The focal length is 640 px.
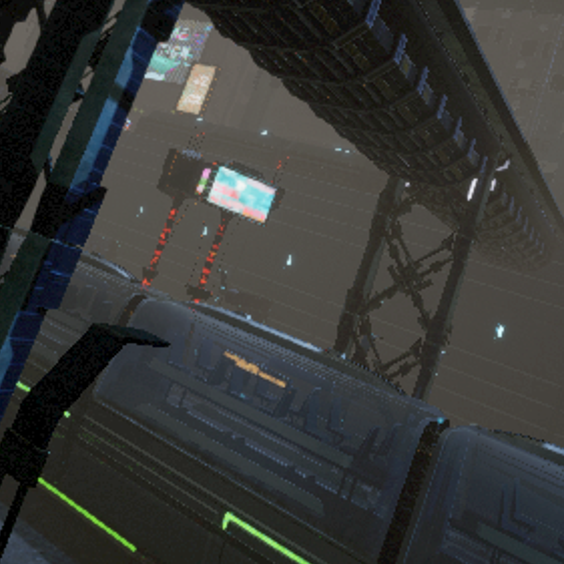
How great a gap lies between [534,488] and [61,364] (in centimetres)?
2725

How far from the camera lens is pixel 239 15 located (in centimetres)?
976

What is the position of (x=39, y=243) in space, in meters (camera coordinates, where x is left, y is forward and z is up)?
(2.33, 6.37, 0.42)

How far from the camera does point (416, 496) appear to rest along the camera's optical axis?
45.7 feet

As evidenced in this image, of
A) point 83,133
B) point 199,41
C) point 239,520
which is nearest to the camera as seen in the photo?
point 83,133

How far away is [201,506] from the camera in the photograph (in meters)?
14.9

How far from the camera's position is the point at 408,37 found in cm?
1125

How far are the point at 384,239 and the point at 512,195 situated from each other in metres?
4.54

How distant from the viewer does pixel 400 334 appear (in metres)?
31.7

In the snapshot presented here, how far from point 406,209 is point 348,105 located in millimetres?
6995

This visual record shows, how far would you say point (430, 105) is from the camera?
12960mm

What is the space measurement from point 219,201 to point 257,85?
22.5 m

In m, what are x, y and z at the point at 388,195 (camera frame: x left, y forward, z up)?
(-3.17, 18.73, 2.63)

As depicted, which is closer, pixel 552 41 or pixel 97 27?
pixel 97 27

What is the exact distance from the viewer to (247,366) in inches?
595

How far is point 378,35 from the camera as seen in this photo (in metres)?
10.3

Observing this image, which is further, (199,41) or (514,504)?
(199,41)

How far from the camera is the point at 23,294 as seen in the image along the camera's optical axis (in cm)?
632

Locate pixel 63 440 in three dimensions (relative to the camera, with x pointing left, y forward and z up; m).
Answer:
(5.34, 17.20, -3.70)

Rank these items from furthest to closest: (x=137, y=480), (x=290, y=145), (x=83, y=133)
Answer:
(x=290, y=145) > (x=137, y=480) > (x=83, y=133)

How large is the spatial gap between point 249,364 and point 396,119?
6.36m

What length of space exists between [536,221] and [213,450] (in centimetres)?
1518

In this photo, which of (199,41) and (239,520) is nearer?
(239,520)
